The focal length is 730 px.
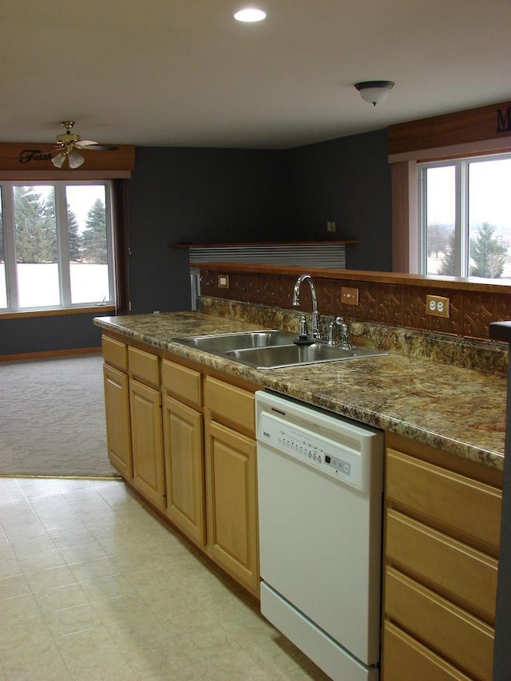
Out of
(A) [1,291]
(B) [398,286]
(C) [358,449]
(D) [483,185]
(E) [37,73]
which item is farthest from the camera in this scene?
(A) [1,291]

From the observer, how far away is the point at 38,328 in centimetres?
846

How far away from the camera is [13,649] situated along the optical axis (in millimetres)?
2494

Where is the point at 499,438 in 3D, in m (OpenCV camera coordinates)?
(0.56, 0.23, 1.66)

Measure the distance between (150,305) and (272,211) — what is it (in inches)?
79.8

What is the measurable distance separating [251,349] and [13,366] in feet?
18.0

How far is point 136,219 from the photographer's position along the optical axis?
855 centimetres

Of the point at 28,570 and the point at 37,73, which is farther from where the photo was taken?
the point at 37,73

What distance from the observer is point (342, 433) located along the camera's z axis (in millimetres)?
1990

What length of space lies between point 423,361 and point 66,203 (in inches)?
265

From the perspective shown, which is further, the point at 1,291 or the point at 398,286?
the point at 1,291

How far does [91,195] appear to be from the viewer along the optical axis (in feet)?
28.3

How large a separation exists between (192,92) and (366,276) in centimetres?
286

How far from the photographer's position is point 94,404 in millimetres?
6086

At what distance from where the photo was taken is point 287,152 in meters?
9.27

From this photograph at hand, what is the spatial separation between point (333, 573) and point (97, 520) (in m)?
1.83

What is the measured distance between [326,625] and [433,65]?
361 cm

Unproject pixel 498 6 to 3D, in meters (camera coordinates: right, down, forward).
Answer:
(1.14, -1.56, 3.39)

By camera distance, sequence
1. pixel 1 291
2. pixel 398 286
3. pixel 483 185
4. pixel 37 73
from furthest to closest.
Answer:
1. pixel 1 291
2. pixel 483 185
3. pixel 37 73
4. pixel 398 286

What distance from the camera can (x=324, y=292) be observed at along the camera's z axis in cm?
332

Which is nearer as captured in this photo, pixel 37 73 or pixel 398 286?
pixel 398 286

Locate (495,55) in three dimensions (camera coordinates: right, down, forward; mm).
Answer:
(1428, -1697, 4320)

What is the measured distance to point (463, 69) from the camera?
183 inches
